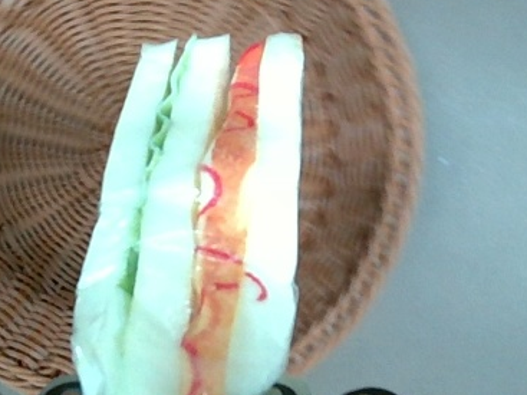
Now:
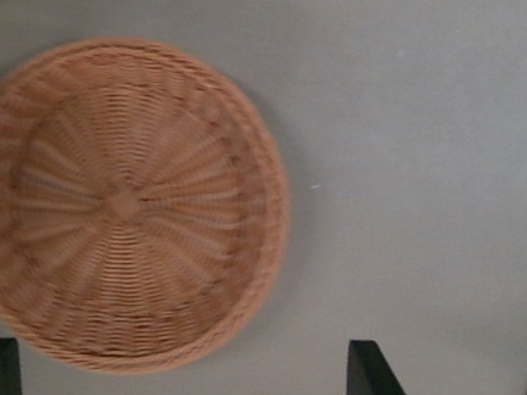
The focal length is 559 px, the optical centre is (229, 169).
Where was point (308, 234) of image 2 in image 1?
[417, 235]
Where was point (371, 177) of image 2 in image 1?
out of view
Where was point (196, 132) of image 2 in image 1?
hidden
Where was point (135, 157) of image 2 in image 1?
hidden
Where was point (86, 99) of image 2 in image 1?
out of view
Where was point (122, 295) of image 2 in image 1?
hidden
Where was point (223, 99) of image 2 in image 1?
out of view
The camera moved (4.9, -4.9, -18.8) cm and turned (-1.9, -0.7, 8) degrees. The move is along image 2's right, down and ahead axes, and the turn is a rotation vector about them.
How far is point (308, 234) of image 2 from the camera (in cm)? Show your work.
Match in image 1: (417, 235)
Lens distortion: small
Corrected for the turn = (417, 235) rotated by (1.9, 0.7, -8) degrees = (430, 189)
Disparity in x = 430 - 308 = 122 px
Pixels from centre = 430 - 229 = 201 px
Depth = (focal length * move right - pixels from centre * move ahead) / disparity = (559 * 4.9 - 201 * (-18.8)) / 122 = (2739.1 - (-3778.8)) / 122 = 6517.9 / 122 = 53.4 cm
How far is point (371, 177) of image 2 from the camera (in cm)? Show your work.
Match in image 1: out of view, so can't triangulate
Depth ≈ 51.7 cm
